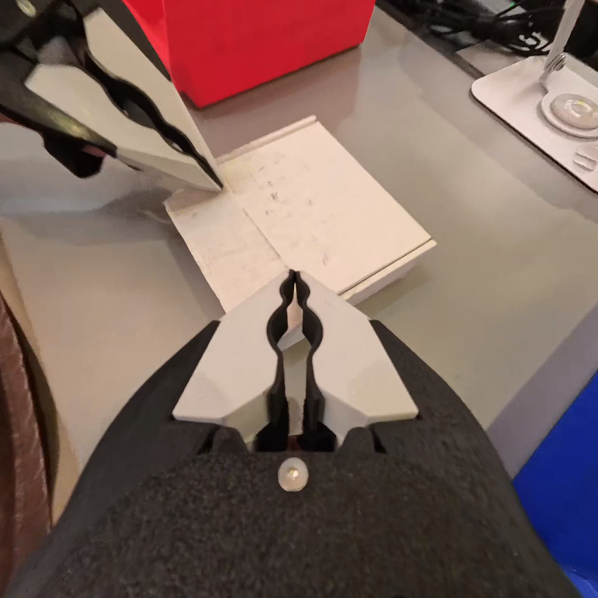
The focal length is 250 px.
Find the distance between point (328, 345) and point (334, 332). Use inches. 0.3 inches
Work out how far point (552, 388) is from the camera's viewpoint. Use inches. 8.1 inches
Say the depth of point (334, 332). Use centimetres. 9.0 centimetres
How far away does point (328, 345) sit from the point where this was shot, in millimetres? 85 millimetres
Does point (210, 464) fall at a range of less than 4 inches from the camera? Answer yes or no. yes
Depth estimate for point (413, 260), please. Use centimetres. 18.7 centimetres
